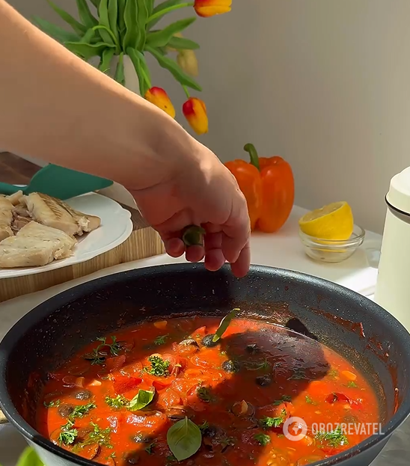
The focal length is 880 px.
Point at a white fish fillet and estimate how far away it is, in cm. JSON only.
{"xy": [59, 215], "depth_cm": 93.2}
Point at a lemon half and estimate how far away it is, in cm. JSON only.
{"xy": [329, 222], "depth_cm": 97.7}
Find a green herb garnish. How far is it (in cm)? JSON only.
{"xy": [184, 439], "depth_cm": 68.1}
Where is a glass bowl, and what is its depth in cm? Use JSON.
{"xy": [332, 246], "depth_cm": 95.9}
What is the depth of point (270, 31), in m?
1.093
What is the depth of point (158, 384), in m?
0.752
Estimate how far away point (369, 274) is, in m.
0.953
